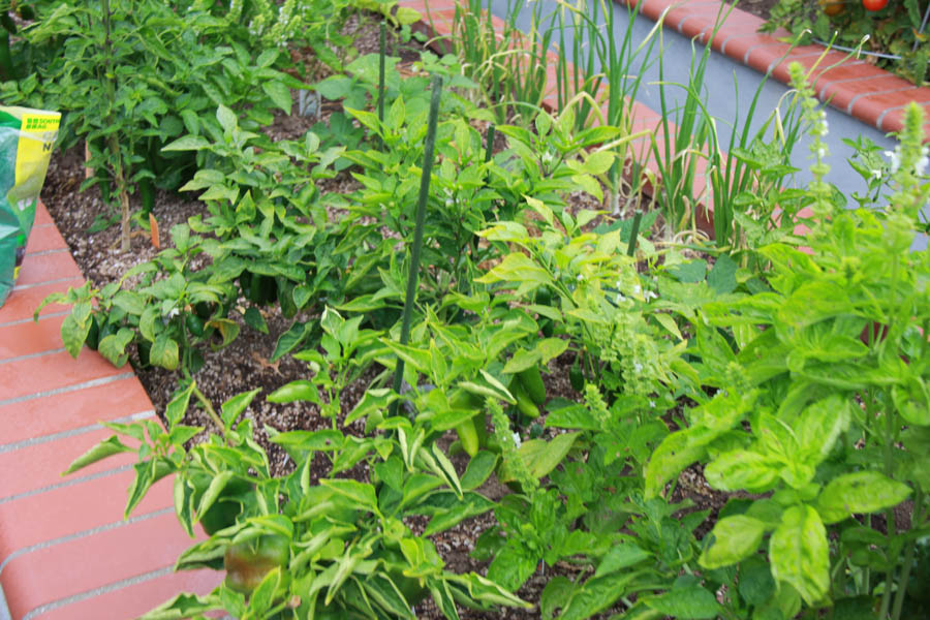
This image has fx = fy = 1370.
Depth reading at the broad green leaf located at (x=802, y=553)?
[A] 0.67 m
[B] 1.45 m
B
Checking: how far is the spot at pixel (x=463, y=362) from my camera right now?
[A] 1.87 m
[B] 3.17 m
A
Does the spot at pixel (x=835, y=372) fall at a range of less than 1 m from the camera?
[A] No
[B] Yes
A
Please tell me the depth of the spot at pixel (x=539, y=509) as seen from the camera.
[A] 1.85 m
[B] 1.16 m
A
